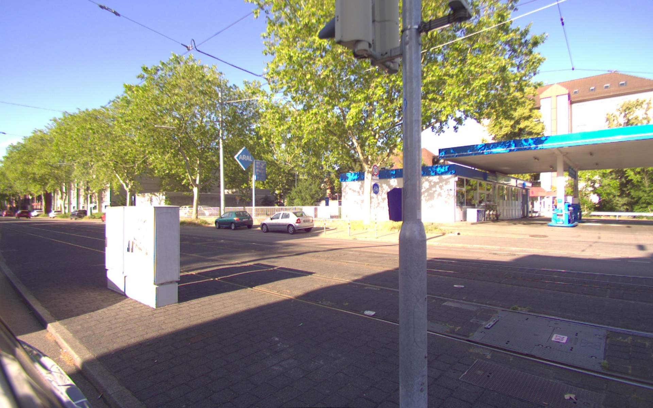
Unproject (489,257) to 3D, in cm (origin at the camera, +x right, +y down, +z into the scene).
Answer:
(481, 151, 968)

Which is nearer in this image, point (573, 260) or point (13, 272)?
point (13, 272)

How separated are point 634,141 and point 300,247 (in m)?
18.7

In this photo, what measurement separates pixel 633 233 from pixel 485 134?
4780cm

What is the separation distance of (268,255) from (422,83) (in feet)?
27.6

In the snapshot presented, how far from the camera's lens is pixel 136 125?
1102 inches

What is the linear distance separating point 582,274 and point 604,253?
615 centimetres

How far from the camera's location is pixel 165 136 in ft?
98.0

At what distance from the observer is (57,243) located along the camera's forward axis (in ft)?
48.5

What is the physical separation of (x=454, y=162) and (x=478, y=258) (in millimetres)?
17216

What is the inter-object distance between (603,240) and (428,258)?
10215mm

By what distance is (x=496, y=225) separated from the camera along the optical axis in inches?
886

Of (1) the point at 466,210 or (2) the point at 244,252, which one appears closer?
(2) the point at 244,252

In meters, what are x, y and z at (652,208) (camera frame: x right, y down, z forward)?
(35.44, 0.63, 36.33)

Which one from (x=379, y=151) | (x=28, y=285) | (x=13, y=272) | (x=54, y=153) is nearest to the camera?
(x=28, y=285)

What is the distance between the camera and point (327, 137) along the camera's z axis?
71.8ft

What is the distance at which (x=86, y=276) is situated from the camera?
7.03 m

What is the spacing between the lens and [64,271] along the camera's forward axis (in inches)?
302

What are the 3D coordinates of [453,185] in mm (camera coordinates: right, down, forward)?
(8843, -1148, 22780)

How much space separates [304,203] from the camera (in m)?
32.0

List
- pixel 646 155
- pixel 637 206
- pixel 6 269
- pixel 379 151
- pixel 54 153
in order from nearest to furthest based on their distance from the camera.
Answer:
1. pixel 6 269
2. pixel 379 151
3. pixel 646 155
4. pixel 637 206
5. pixel 54 153

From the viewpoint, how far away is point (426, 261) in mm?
8612

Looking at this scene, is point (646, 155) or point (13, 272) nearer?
point (13, 272)
